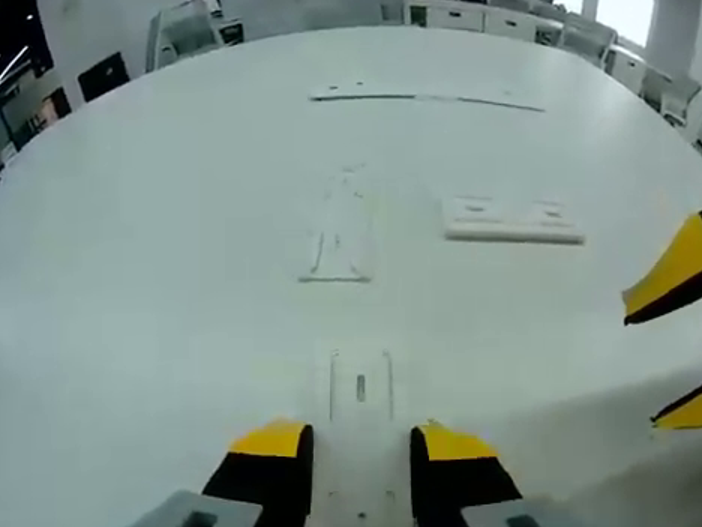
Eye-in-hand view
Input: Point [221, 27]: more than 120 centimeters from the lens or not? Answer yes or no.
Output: yes
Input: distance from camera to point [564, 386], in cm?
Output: 12.5 centimeters
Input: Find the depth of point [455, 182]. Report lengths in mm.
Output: 228 millimeters
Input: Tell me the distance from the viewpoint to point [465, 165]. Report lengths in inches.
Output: 9.5 inches
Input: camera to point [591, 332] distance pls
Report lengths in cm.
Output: 14.1 centimeters
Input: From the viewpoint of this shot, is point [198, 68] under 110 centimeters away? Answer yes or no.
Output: yes
